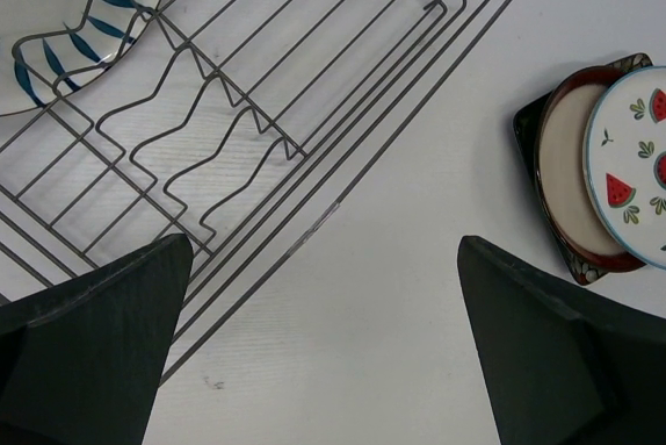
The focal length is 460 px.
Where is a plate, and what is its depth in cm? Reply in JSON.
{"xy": [651, 136], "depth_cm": 45.7}
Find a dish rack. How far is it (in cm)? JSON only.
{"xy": [308, 27], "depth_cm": 39.6}
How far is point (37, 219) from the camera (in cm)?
33.3
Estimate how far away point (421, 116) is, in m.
0.43
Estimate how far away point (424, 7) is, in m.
0.43
